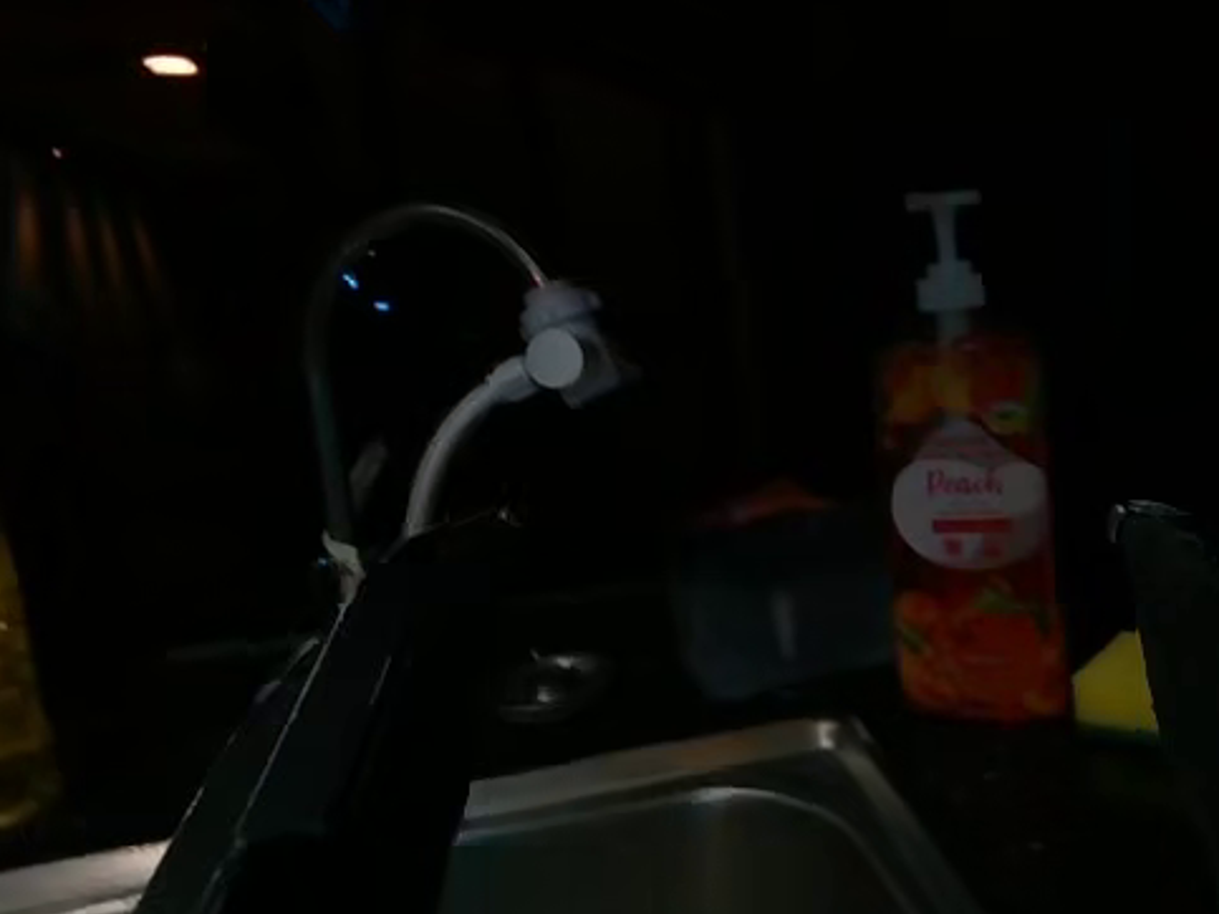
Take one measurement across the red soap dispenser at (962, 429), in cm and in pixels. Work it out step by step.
True size ≈ 26.1 cm
Edge pixels: (941, 195), (988, 718)
Apparent size = √((988 − 941)² + (718 − 195)²) = 525 px
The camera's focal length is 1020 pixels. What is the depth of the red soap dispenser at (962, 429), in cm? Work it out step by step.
Depth = focal length × true size / apparent size = 1020 × 26.1 / 525 = 50.7 cm
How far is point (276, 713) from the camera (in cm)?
7.1
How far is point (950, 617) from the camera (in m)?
0.51
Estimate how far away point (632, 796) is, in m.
0.54
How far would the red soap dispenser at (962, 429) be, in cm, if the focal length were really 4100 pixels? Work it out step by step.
Depth = focal length × true size / apparent size = 4100 × 26.1 / 525 = 203.8 cm
